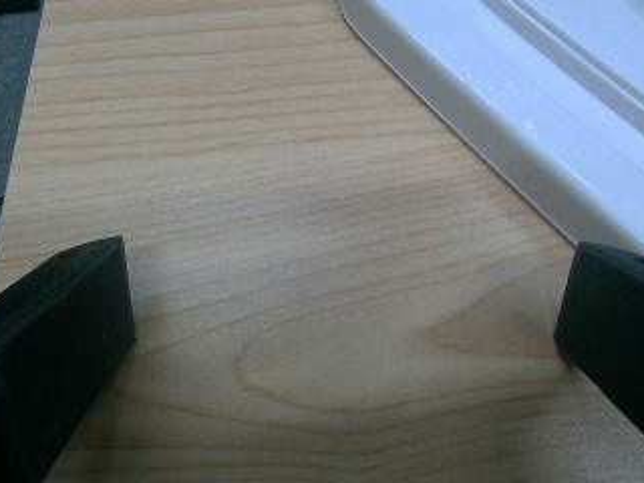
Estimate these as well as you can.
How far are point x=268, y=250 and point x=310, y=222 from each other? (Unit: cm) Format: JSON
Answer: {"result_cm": 1.3}
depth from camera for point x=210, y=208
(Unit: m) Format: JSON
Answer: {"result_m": 0.108}
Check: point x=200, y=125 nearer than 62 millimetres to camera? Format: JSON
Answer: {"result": false}
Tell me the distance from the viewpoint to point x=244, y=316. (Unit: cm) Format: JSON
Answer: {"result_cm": 9.8}
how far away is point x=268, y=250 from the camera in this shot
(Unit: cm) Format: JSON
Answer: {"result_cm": 10.5}
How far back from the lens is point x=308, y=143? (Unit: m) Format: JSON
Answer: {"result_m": 0.118}
